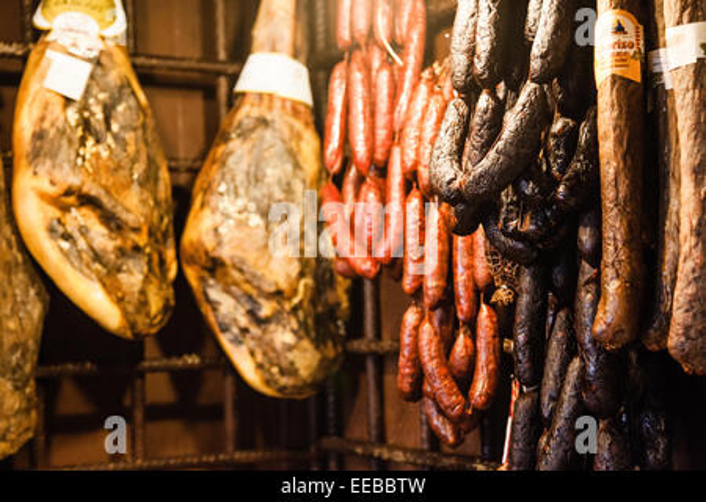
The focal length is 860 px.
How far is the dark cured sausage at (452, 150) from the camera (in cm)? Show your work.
Edge pixels: (456, 97), (446, 203)
Real span ≈ 30.9 cm
Span in the image = √((456 − 446)² + (203 − 97)²) = 106 px
Depth = focal length × real span / span in the image = 860 × 30.9 / 106 = 250.7 cm
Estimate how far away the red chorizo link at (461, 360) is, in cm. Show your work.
Edge pixels: (464, 325), (464, 387)
Real span ≈ 20.9 cm
Span in the image = 387 − 325 = 62 px
Depth = focal length × real span / span in the image = 860 × 20.9 / 62 = 289.9 cm
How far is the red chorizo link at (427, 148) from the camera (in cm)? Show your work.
Edge pixels: (439, 89), (420, 189)
Real span ≈ 35.6 cm
Span in the image = √((439 − 420)² + (189 − 89)²) = 102 px
Depth = focal length × real span / span in the image = 860 × 35.6 / 102 = 300.2 cm
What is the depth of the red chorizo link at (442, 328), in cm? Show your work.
Edge pixels: (433, 309), (448, 358)
Real span ≈ 17.9 cm
Span in the image = √((448 − 433)² + (358 − 309)²) = 51 px
Depth = focal length × real span / span in the image = 860 × 17.9 / 51 = 301.8 cm
